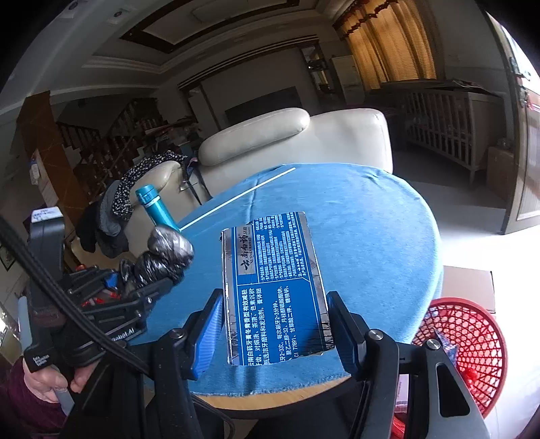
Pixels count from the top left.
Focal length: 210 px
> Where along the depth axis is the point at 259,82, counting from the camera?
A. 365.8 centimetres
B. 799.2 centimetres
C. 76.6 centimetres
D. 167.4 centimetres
A. 365.8 centimetres
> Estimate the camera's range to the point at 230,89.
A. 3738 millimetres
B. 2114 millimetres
A. 3738 millimetres
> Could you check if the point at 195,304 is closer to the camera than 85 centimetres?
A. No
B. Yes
B. Yes
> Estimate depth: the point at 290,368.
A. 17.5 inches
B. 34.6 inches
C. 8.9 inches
C. 8.9 inches
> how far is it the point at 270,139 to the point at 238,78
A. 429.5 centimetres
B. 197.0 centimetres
A. 429.5 centimetres
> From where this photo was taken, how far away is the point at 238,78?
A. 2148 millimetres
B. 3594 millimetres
B. 3594 millimetres
